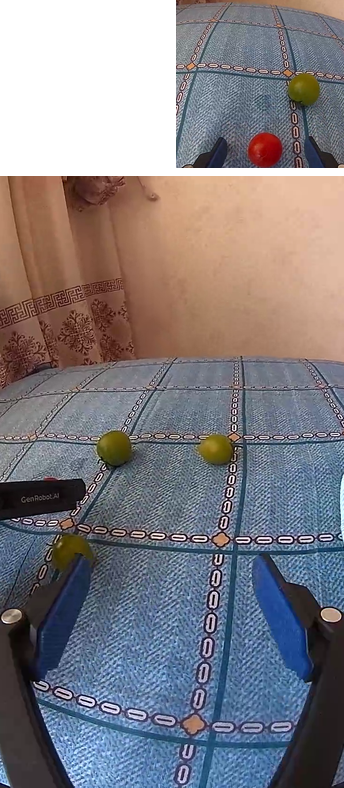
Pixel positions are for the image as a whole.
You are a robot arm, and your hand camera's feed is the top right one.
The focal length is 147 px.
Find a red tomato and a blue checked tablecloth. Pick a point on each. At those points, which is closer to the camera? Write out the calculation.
Red tomato: pixel (265, 150), depth ≈ 10.8 cm
Blue checked tablecloth: pixel (231, 99), depth ≈ 15.1 cm
Compare the depths: 10.8 < 15.1
Closer to the camera: red tomato
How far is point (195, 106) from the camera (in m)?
0.140
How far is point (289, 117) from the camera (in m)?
0.153
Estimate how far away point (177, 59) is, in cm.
17.3
